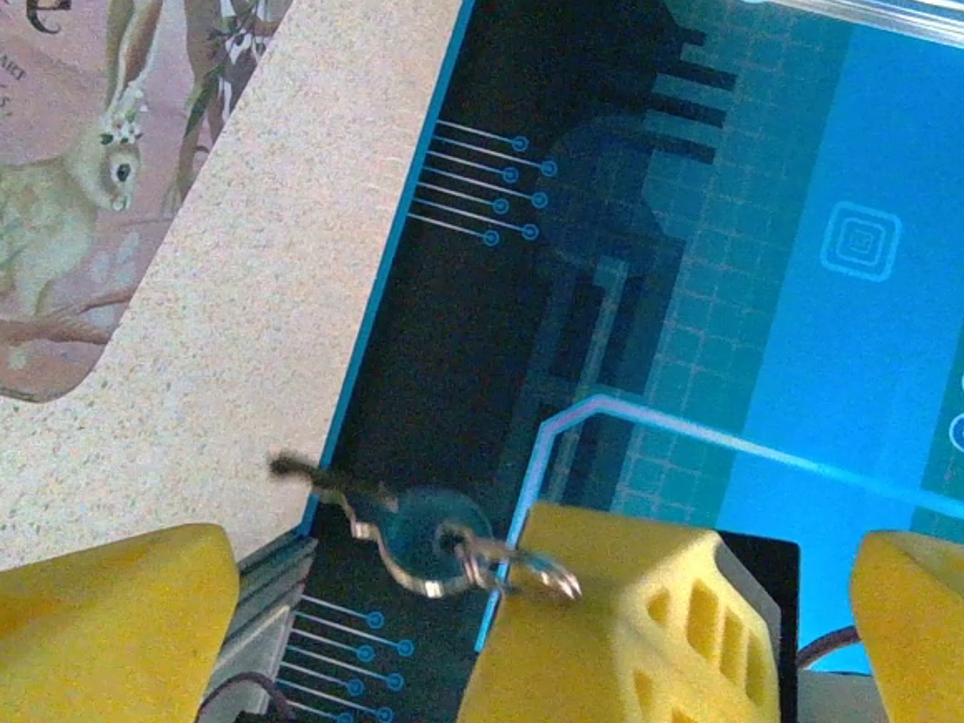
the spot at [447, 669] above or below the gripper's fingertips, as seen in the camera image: below
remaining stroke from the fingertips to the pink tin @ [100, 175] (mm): 82
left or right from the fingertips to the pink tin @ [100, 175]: left
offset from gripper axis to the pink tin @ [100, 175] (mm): left by 105; up by 35
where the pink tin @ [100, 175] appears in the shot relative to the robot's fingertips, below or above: above
